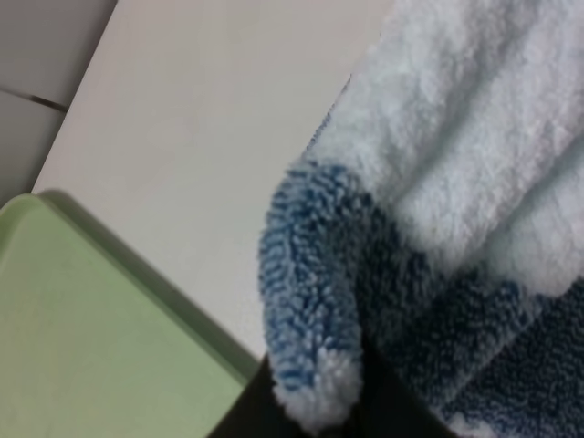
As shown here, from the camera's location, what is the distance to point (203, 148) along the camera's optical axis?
0.278 m

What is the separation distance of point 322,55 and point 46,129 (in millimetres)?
195

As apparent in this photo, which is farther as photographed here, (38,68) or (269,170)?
(38,68)

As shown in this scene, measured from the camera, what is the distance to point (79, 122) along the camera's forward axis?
33.3 cm

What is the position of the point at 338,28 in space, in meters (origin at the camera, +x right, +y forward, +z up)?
(0.020, 0.242, 0.081)

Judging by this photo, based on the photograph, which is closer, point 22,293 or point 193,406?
point 193,406

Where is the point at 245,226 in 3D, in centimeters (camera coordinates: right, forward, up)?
(-2.1, 25.8, -0.6)

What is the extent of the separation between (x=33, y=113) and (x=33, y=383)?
0.159m

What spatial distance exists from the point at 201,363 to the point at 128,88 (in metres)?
0.157

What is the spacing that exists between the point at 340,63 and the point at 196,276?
0.121 m

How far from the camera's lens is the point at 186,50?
0.291 m

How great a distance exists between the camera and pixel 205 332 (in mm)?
264

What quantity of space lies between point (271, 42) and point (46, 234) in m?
0.183

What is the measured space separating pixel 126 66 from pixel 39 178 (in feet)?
0.312

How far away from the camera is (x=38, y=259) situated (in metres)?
0.339

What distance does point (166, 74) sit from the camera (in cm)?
29.7

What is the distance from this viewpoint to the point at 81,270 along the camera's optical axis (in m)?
0.317

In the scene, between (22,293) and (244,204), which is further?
(22,293)

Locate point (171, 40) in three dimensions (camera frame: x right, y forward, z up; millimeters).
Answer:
(-64, 298, 93)

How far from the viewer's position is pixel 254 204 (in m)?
0.257

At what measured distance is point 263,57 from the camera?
263 millimetres
